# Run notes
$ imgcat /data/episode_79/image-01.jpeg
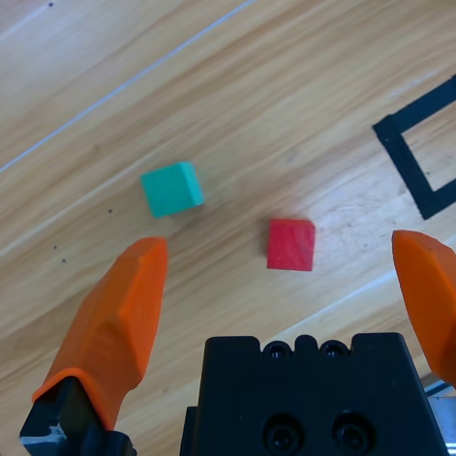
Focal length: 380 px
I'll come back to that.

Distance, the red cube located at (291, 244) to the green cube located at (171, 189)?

11.3 centimetres

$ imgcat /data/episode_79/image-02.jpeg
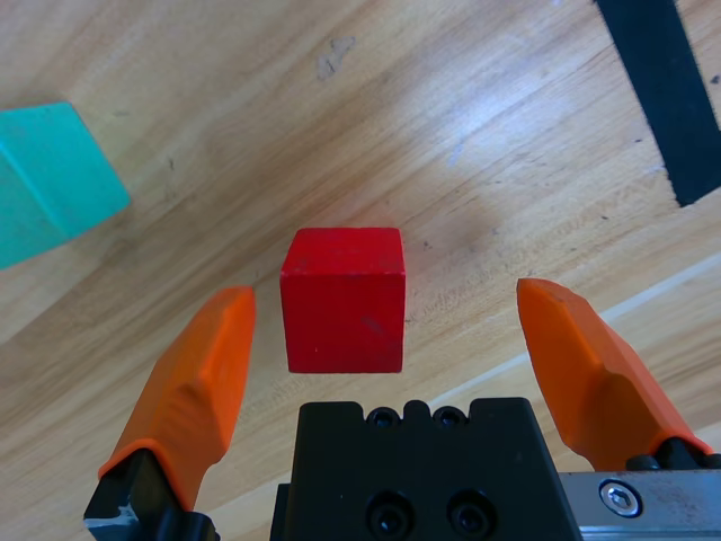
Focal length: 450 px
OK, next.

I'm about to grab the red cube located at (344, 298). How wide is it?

3.9 centimetres or so.

